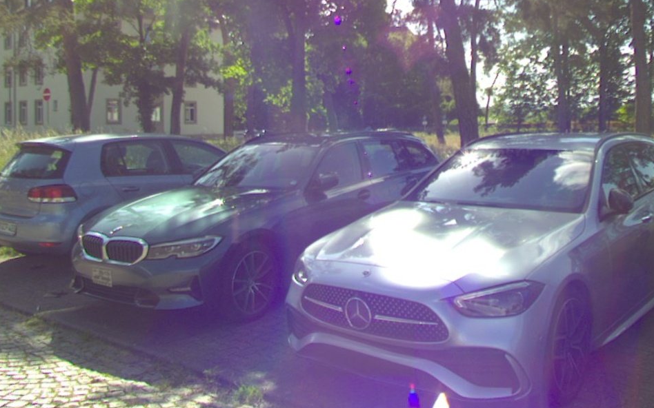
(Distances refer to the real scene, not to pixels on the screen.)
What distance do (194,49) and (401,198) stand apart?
31501 mm

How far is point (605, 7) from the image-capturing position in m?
47.4

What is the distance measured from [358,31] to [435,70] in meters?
12.6

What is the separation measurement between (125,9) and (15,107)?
124 ft

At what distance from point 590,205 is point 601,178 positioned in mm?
330

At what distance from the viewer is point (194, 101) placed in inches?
2671

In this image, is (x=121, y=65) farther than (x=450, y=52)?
Yes

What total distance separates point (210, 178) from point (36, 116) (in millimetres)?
60832

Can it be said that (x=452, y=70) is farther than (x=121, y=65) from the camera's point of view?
No

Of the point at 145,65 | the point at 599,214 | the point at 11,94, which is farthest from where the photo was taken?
the point at 11,94

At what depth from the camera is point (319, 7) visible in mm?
10849

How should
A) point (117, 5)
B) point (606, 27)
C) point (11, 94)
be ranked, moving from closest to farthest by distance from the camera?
point (117, 5)
point (606, 27)
point (11, 94)

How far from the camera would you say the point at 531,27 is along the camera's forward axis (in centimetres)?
1320

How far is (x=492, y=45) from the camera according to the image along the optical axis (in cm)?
1448

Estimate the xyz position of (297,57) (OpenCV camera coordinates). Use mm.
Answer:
(-1115, -5547, 26396)

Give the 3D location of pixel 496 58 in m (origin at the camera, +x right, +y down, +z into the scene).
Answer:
(3.65, -3.03, 14.40)

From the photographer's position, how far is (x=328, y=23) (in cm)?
2477

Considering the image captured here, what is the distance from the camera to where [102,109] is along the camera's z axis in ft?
199

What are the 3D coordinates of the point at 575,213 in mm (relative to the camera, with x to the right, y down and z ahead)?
(1583, 55, 4358)

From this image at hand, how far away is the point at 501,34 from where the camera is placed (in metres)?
14.6

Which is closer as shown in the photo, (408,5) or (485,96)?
(408,5)

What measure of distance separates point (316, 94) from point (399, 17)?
1815 cm

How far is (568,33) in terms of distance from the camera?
151 feet
